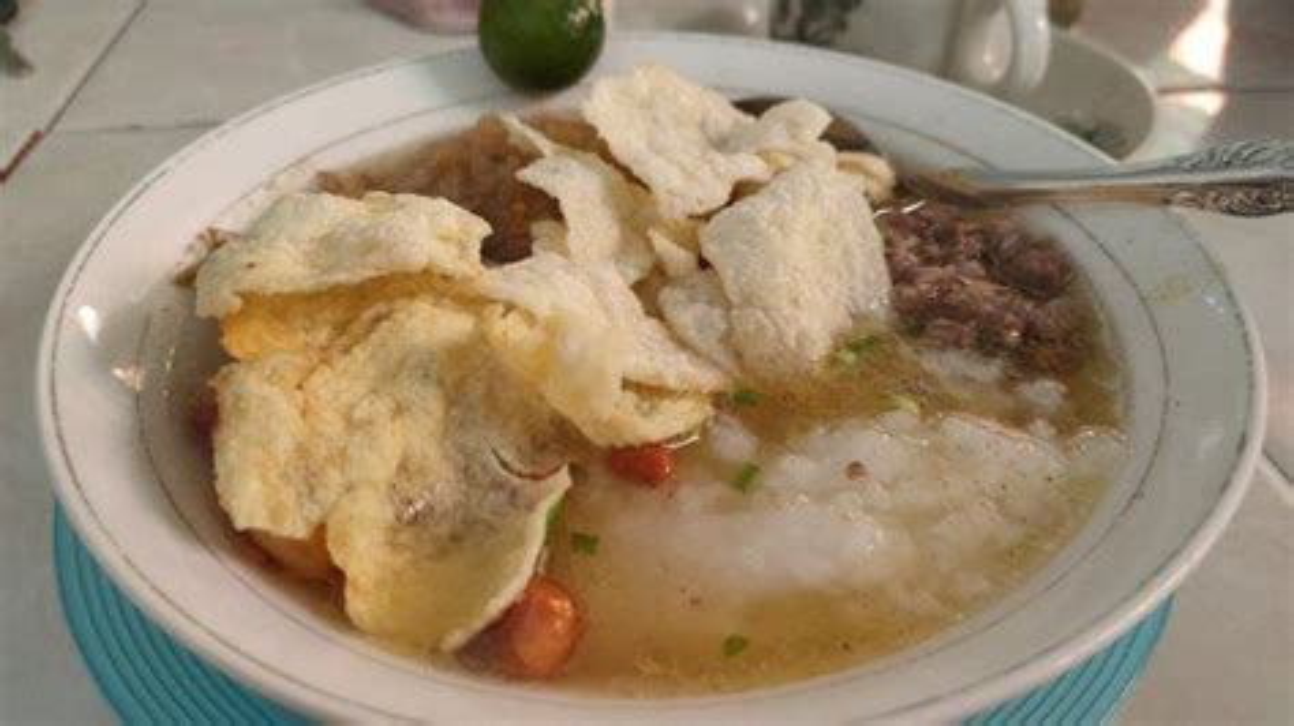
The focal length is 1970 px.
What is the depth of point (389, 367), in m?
0.340
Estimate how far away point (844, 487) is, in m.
0.352
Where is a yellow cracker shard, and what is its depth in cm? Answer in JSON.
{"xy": [397, 468], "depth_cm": 33.1}
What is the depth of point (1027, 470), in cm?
35.6
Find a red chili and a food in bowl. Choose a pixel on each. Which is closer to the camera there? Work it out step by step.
Red chili: at (539, 631), depth ≈ 31.2 cm
Food in bowl: at (656, 394), depth ≈ 35.7 cm
Depths: 31.2 < 35.7
Closer: red chili
